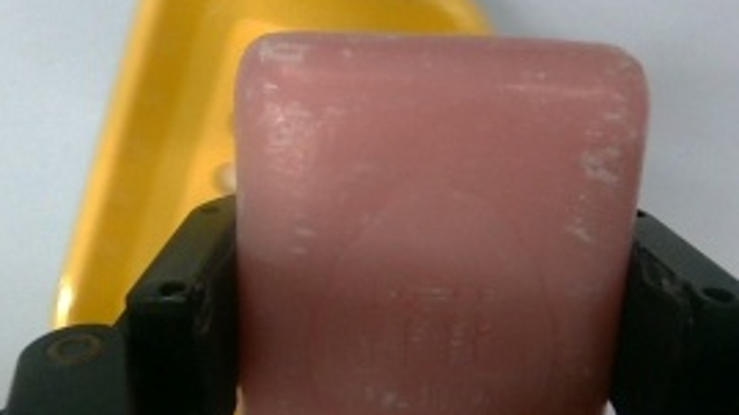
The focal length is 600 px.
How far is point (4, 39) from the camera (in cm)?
19.2
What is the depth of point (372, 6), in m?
0.157
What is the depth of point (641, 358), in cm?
7.0
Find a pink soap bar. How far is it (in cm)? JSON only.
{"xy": [440, 149], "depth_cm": 6.5}
